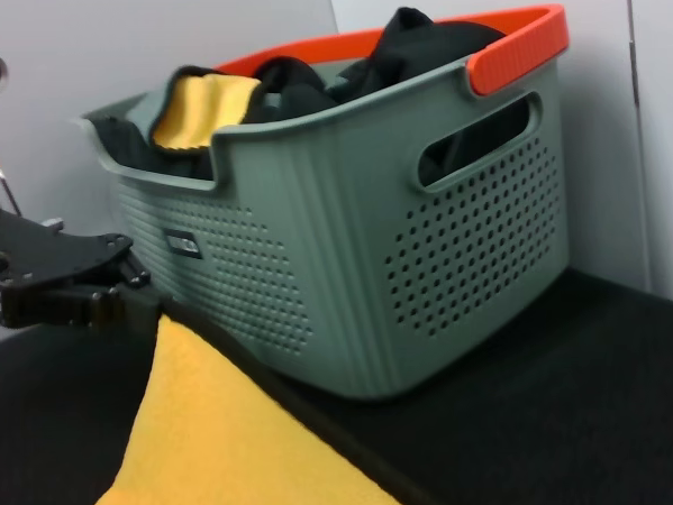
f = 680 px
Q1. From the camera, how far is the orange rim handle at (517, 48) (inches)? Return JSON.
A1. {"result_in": 16.4}

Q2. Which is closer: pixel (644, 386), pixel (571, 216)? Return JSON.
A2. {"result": "pixel (644, 386)"}

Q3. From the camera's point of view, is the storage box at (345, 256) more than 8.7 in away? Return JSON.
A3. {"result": true}

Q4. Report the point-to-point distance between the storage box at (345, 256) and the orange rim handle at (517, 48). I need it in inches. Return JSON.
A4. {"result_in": 6.5}

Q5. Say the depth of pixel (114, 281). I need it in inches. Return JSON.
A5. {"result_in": 18.0}

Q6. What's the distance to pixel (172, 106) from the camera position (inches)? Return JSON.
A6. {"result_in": 21.4}

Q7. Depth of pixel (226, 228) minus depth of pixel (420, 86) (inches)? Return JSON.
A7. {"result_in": 2.6}

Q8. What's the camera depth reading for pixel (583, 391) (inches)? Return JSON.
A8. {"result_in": 16.7}

